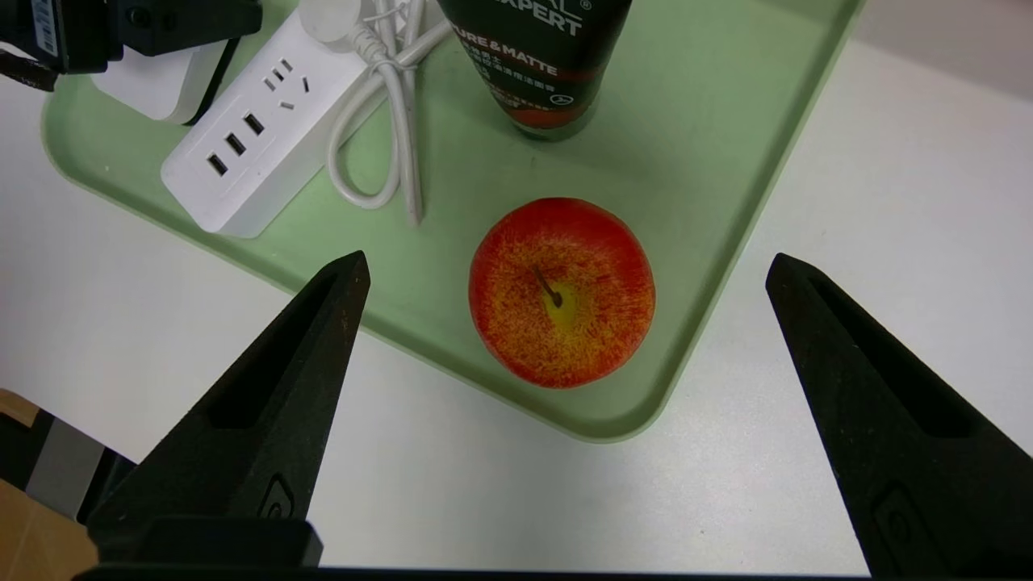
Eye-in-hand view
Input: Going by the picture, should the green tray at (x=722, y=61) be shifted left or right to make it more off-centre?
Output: Right.
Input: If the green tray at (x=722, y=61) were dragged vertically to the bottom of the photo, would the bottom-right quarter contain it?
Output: Yes.
